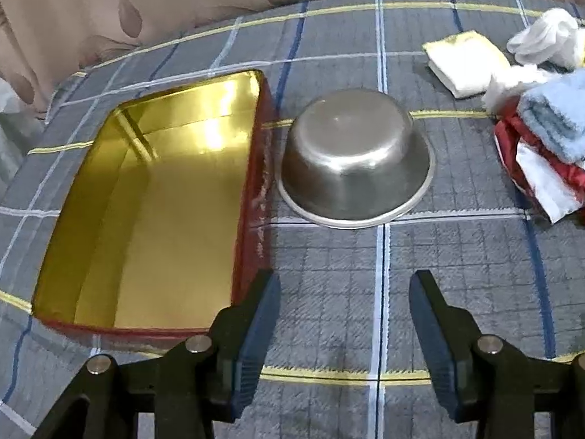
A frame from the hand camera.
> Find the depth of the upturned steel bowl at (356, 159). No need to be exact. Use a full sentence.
The distance between the lens and the upturned steel bowl at (356, 159) is 23 centimetres.
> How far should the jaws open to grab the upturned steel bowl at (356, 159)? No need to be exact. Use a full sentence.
The real width of the upturned steel bowl at (356, 159) is roughly 12 centimetres.
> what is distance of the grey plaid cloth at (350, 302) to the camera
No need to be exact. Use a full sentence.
The estimated depth of the grey plaid cloth at (350, 302) from the camera is 21 centimetres.
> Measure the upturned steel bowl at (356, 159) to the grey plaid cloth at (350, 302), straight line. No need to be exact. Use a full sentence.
The upturned steel bowl at (356, 159) and the grey plaid cloth at (350, 302) sit about 9 centimetres from each other.
